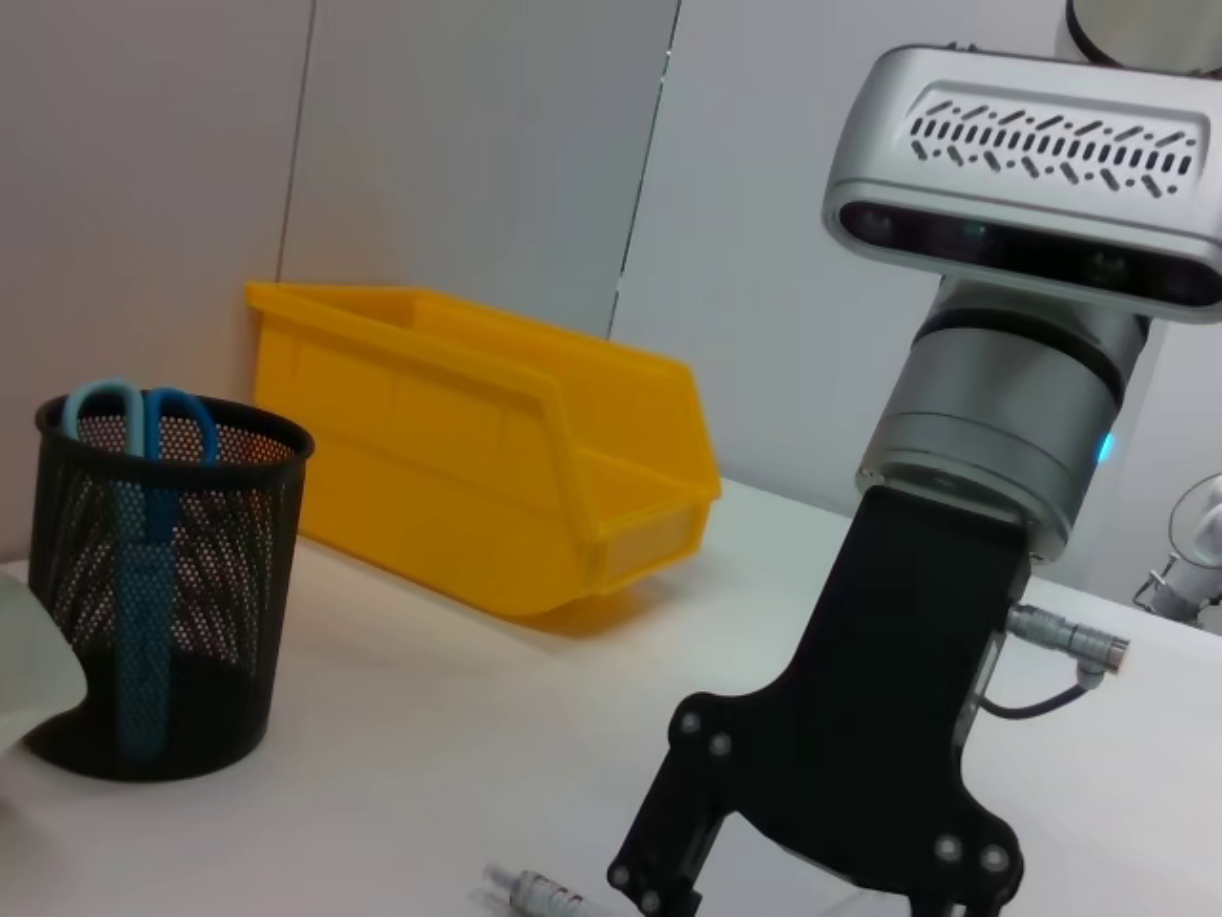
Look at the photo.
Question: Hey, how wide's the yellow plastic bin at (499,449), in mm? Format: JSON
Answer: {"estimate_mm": 237}

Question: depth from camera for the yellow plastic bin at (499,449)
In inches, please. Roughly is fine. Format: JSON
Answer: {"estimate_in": 20}

